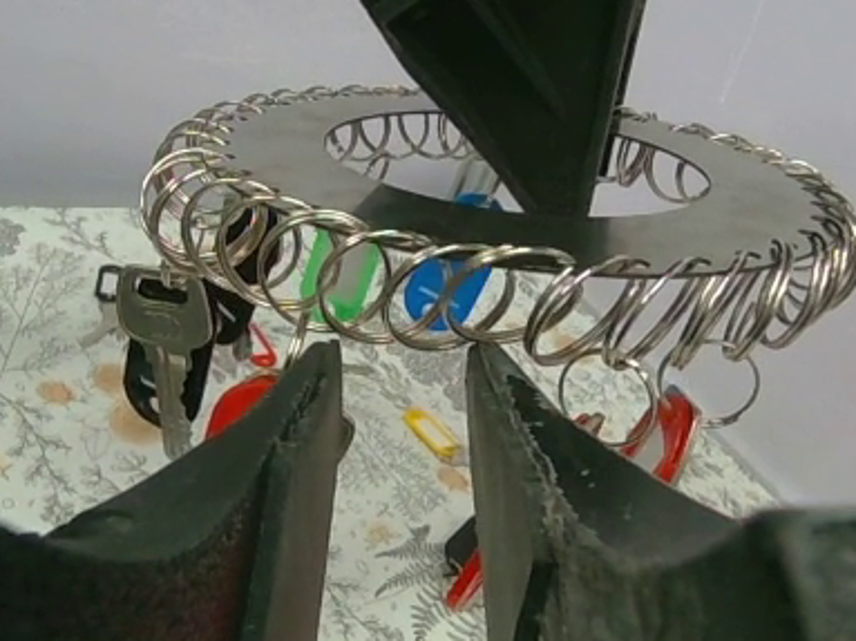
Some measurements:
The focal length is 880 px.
Prompt: How much does the wrist need to advance for the fingertips to be even with the blue tag, in millimetres? No need to be exact. Number only.
Response: 6

Prompt: Quick one: lateral offset from the jaws to the blue tag, in millimetres? No need to be exact. Number only. Count left as positive.
Response: -4

